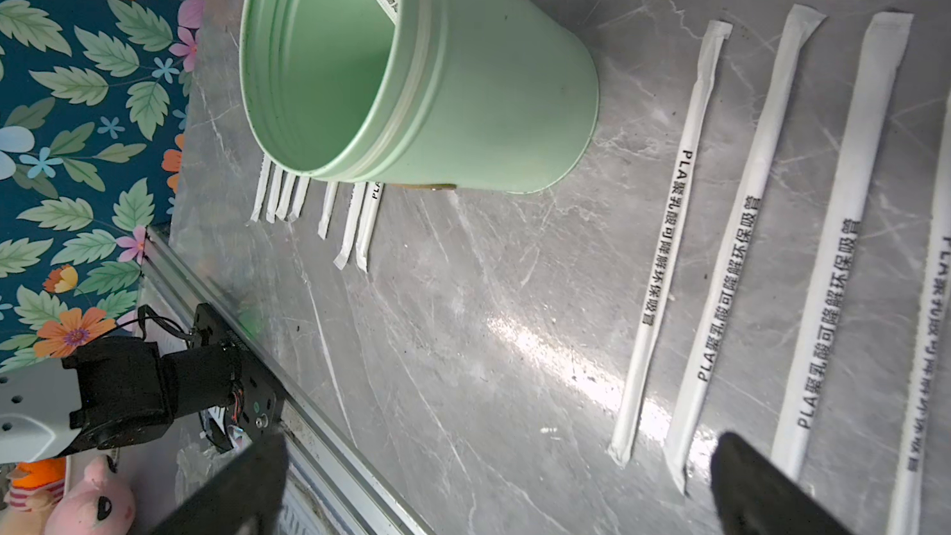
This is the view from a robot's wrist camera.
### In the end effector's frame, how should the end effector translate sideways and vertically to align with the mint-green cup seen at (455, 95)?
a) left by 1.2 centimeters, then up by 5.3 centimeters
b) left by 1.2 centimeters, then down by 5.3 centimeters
a

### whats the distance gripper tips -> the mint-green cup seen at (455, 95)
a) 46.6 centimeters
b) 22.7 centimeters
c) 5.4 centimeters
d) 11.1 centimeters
d

